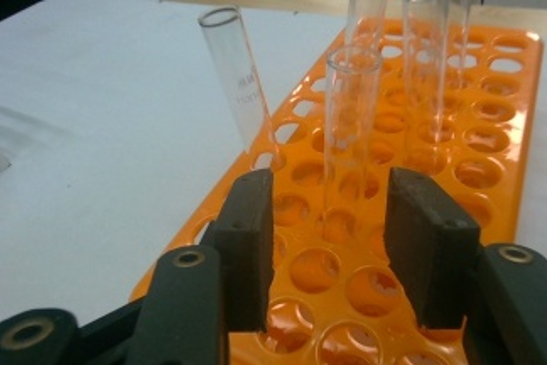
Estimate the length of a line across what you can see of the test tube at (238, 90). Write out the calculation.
True span ~ 1.3 cm
Edge pixels: (226, 95), (258, 84)
Span in the image = sqrt((258 - 226)**2 + (95 - 84)**2) = 34 px
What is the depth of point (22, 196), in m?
0.256
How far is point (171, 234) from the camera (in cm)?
21.7
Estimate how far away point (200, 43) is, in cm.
37.8
